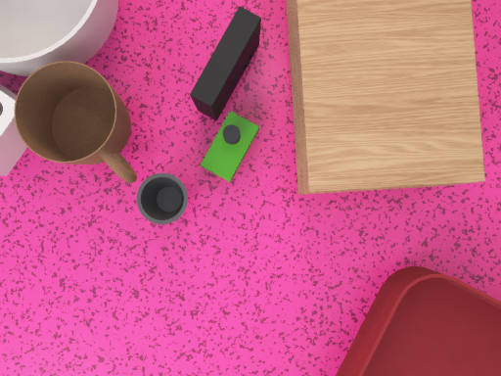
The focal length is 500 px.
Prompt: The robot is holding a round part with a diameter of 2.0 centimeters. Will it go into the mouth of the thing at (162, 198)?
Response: yep

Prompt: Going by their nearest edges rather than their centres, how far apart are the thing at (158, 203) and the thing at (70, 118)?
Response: about 0.8 centimeters

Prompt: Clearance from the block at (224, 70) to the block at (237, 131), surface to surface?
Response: about 0.9 centimeters

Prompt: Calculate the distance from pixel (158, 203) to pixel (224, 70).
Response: about 15.1 centimeters

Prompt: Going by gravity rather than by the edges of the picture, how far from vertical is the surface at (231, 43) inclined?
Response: about 90°

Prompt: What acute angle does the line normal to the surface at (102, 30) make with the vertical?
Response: about 85°

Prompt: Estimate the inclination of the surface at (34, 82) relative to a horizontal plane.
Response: about 88°

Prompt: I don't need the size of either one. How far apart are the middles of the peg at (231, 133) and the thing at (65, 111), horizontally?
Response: about 14.5 centimeters

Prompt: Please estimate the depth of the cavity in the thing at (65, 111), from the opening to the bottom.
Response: about 6.9 centimeters

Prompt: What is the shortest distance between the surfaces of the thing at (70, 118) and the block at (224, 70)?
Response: about 6.5 centimeters

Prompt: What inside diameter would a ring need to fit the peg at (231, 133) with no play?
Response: about 1.7 centimeters

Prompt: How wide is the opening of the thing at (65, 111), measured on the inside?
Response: about 8.7 centimeters

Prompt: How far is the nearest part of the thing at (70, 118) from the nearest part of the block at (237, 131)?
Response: about 6.2 centimeters

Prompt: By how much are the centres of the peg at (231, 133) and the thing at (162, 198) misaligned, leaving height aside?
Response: about 8.9 centimeters

